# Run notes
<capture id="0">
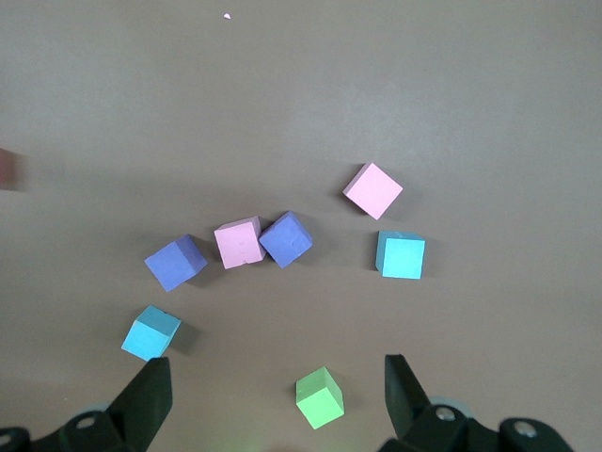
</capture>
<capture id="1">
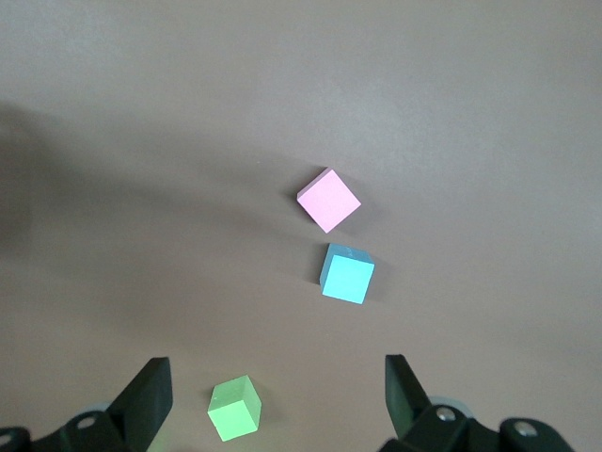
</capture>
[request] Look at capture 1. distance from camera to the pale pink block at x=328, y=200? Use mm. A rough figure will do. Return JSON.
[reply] {"result_mm": 468}
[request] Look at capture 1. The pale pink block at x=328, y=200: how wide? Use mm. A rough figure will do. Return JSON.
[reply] {"result_mm": 60}
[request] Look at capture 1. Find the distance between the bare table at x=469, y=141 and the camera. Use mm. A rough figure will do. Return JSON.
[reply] {"result_mm": 513}
